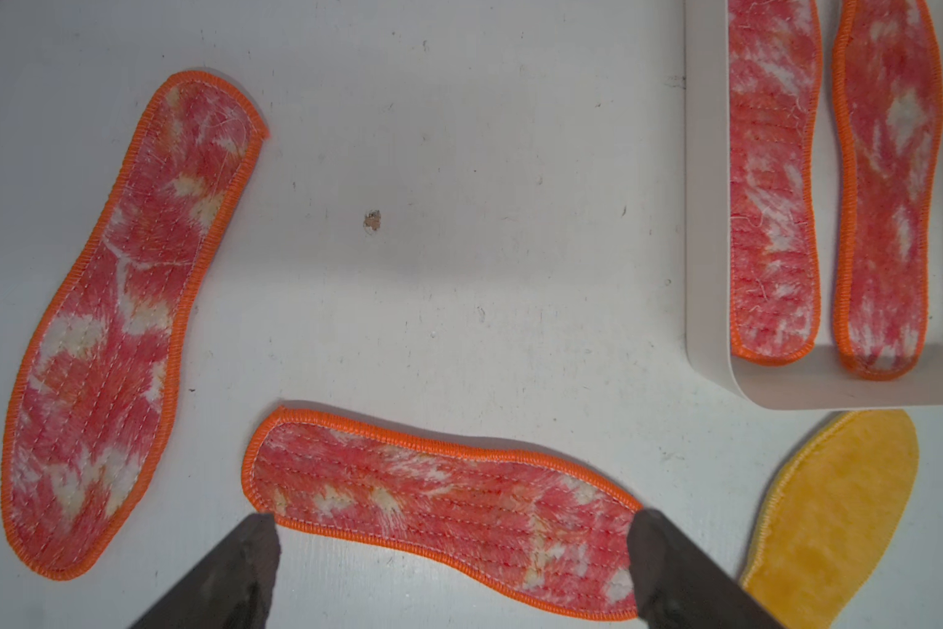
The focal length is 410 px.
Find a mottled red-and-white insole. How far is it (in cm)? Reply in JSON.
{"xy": [91, 411], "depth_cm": 22.6}
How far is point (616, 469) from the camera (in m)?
0.245
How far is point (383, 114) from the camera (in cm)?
24.1
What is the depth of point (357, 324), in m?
0.238
